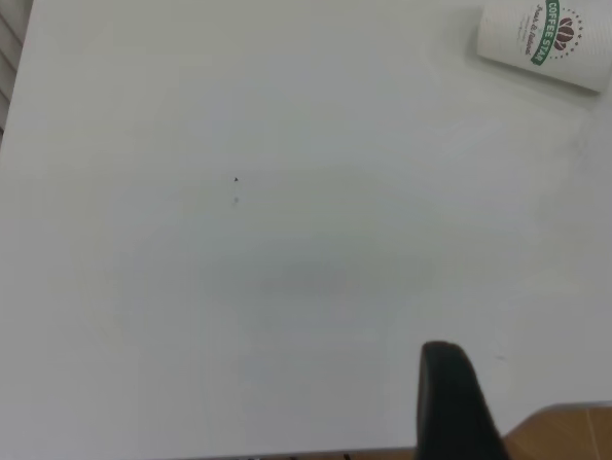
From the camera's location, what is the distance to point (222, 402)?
1.604 feet

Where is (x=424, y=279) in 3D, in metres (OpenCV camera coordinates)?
(0.098, 0.041, 0.521)

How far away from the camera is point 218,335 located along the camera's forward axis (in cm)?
51.2

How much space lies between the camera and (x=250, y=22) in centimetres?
65.0

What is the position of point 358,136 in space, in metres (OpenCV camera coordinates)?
(0.049, -0.087, 0.586)

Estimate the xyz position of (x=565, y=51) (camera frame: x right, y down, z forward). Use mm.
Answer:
(223, -153, 547)

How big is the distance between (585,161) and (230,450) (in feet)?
1.274

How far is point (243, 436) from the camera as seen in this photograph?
478 millimetres

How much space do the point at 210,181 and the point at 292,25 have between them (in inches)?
7.59

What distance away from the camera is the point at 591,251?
52.2 centimetres

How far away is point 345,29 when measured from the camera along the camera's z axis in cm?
63.9

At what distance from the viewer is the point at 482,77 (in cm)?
60.4

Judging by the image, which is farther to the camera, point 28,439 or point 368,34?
point 368,34

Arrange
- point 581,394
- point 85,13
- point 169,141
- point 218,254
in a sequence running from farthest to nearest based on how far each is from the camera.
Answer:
point 85,13 → point 169,141 → point 218,254 → point 581,394

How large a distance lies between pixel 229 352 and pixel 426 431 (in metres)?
0.429

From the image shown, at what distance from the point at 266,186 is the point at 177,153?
0.302 ft

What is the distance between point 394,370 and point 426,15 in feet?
1.189

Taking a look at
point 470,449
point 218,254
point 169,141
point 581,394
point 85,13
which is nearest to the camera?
point 470,449

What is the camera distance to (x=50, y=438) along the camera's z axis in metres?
0.486

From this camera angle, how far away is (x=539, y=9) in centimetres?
54.8

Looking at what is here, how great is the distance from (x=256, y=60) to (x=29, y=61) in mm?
228

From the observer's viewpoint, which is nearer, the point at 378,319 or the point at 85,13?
the point at 378,319
